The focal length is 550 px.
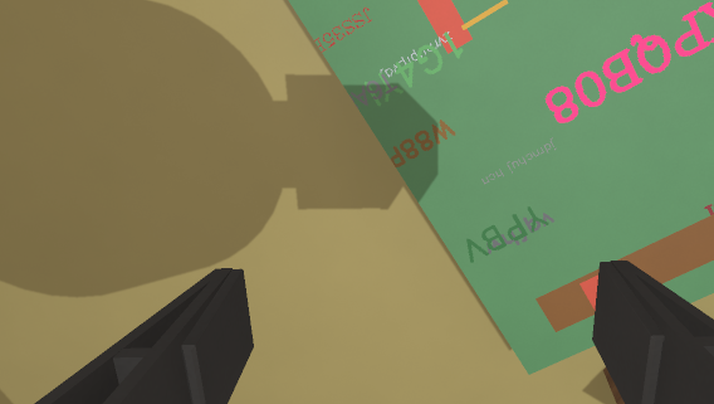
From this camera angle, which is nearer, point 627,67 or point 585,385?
point 627,67

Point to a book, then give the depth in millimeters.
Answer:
(563,86), 195 millimeters

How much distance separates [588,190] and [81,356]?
0.887 ft

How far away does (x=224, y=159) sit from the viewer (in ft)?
0.835

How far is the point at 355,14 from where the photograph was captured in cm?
19.8

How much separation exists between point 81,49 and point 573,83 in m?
0.204

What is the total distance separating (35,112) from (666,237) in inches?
10.92

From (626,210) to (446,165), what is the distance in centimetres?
7.5

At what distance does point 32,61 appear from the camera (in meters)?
0.251

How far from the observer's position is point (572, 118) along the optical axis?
199 mm

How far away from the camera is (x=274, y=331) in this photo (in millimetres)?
286

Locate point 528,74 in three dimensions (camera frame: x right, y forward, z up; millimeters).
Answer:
(64, 195, 47)

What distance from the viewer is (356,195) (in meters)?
0.251

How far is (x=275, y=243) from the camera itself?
26.7 centimetres

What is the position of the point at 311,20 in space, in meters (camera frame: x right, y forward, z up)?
(-0.016, 0.201, 0.066)

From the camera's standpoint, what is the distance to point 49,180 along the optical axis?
10.71 inches
